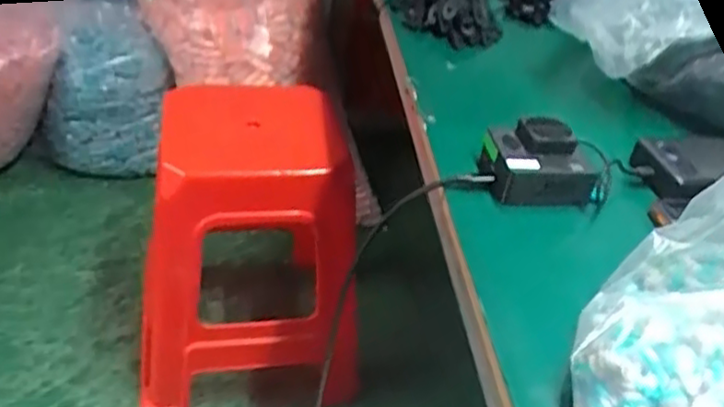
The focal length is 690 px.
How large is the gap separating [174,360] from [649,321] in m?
0.905

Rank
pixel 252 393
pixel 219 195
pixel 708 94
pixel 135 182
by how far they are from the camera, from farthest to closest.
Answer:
pixel 135 182, pixel 252 393, pixel 219 195, pixel 708 94

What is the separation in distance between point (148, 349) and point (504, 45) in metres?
0.747

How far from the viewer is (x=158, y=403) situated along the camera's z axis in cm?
118.5

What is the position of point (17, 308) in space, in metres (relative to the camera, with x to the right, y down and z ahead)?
(-0.692, 0.212, 1.382)

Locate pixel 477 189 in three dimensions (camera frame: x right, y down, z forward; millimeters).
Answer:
(90, -11, 536)

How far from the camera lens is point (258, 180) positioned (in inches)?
36.17

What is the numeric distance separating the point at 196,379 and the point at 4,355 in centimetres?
41.3

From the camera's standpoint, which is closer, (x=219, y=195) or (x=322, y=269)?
(x=219, y=195)

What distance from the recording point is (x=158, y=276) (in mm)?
1008

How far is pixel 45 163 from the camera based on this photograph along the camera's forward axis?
1.883 meters

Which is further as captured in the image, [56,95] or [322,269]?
[56,95]

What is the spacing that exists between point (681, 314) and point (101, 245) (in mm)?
1396

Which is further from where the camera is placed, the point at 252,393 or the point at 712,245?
the point at 252,393

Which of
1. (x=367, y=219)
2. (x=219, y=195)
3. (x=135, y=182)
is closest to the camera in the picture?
(x=219, y=195)

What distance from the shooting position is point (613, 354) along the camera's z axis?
36.1 cm

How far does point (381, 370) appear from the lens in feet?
4.111

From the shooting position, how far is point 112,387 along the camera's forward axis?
1209 millimetres

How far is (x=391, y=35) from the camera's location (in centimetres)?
79.2

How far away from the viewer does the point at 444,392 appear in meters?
1.232

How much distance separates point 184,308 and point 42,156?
1.035 meters

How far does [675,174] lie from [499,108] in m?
0.184

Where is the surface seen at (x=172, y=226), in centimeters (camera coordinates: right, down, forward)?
(-25.8, 3.1, 93.7)
